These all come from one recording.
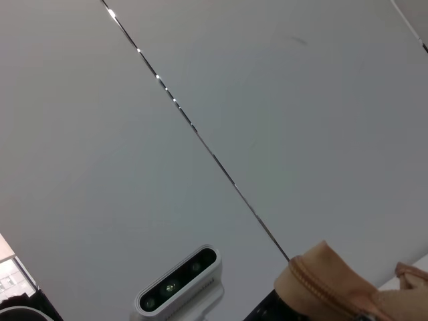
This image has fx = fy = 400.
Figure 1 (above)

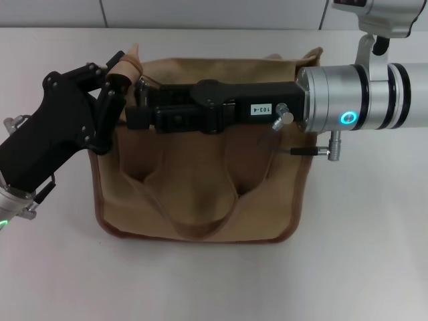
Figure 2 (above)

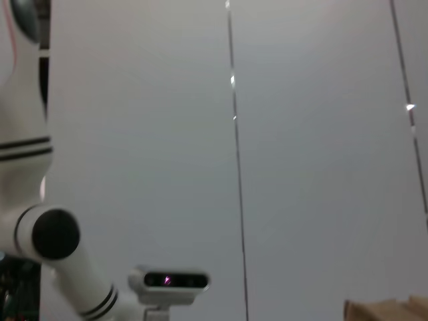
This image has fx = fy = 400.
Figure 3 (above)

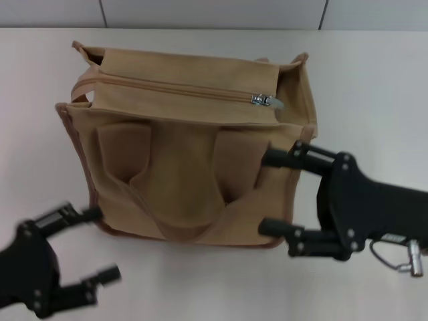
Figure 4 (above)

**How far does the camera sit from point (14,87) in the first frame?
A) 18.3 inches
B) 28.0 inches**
B

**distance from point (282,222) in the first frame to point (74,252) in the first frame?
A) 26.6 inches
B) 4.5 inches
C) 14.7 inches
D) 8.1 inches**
C

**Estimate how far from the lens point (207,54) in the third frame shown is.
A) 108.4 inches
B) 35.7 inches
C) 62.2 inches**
B

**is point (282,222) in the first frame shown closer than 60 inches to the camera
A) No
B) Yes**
B

